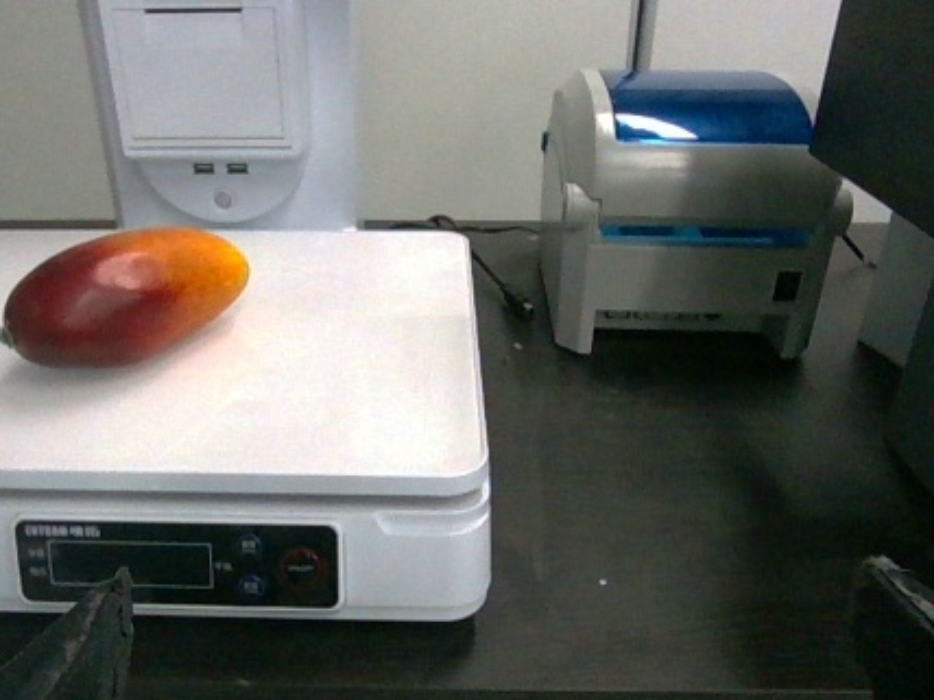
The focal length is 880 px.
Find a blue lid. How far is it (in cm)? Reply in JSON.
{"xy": [764, 97], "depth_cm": 55.6}
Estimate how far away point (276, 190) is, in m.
0.632
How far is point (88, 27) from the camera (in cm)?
57.9
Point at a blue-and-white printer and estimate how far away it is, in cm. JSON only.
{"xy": [692, 212], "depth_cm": 54.8}
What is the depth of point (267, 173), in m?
0.623
